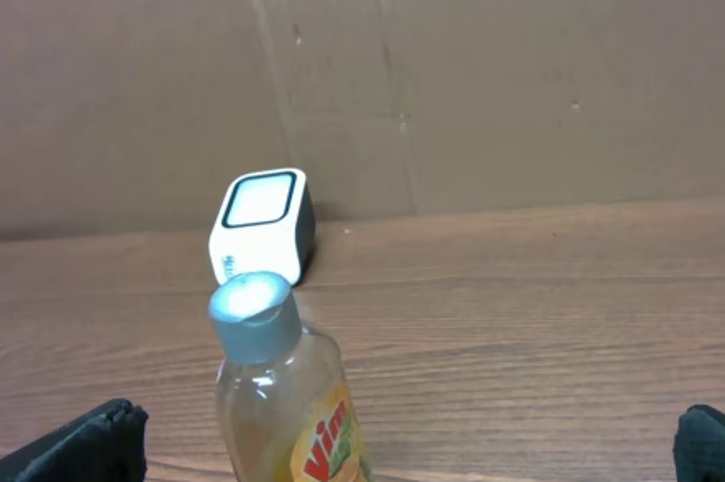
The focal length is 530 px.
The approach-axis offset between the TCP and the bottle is 8.8 cm.
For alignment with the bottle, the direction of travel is left.
